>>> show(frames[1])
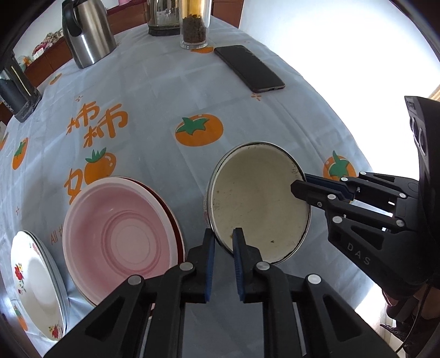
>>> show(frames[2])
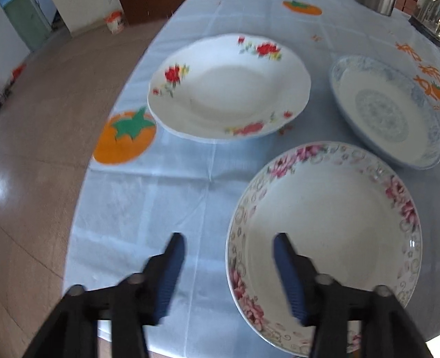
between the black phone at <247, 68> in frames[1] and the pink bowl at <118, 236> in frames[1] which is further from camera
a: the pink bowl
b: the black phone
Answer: b
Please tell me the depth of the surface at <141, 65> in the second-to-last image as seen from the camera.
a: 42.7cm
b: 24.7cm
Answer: b
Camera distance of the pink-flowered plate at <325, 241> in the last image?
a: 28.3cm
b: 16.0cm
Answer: b
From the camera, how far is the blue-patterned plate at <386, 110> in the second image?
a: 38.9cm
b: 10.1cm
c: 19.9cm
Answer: c
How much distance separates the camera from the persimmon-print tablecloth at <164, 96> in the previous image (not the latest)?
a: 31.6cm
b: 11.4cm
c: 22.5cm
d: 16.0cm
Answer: c
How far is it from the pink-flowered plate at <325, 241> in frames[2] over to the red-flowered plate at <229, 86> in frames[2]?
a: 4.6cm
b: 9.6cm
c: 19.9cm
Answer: c
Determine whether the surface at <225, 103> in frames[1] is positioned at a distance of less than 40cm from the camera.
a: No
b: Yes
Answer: b
